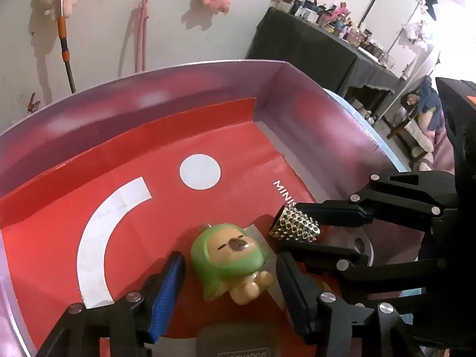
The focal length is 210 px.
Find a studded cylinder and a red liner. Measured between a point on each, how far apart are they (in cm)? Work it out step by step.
Studded cylinder: pixel (295, 223), depth ~ 13.3 cm
Red liner: pixel (63, 204), depth ~ 11.8 cm
Difference across the image ~ 16.7 cm
Depth difference = 13.3 - 11.8 = 1.5 cm
Distance = sqrt(difference across the image**2 + depth difference**2) = sqrt(16.7**2 + 1.5**2) = 16.8 cm
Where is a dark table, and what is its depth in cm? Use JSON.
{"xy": [315, 56], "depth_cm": 83.1}
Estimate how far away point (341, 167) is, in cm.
17.7
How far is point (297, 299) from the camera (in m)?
0.08
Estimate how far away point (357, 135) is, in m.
0.15
